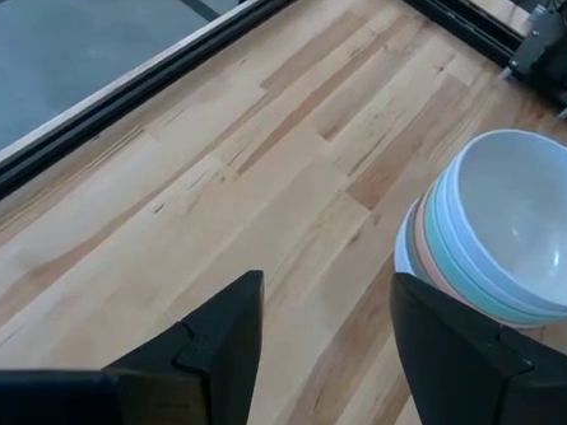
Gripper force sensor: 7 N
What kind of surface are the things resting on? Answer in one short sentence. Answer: They are on a light wooden tabletop with a plank pattern.
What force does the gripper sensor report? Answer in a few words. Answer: 7 N
Estimate the depth separation of the spot at 424,115 relative to the spot at 407,407. Answer: Approx. 7.4 inches.
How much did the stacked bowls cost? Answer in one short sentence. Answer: I can't tell what the bowls cost from this photo.
For this image, is the camera closer to the spot at 15,56 or not, when compared with the white top bowl near 538,224? Answer: No.
In the actual world, the white top bowl near 538,224 is how far from the spot at 428,20? Answer: Approx. 18.0 inches.
Find the depth of the spot at 338,345. Answer: Approx. 15.3 inches.
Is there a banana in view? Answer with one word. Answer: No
